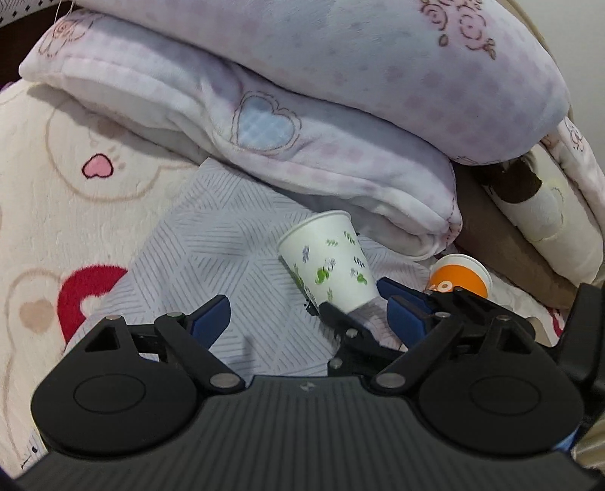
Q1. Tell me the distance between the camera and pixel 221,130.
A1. 26.5 cm

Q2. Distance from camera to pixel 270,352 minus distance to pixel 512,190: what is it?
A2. -16.7 cm

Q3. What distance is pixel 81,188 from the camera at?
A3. 21.8 cm

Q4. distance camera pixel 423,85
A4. 21.0 cm

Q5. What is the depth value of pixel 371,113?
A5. 26.7 cm

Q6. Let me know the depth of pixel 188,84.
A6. 23.9 cm

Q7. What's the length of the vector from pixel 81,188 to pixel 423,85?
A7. 34.5 cm

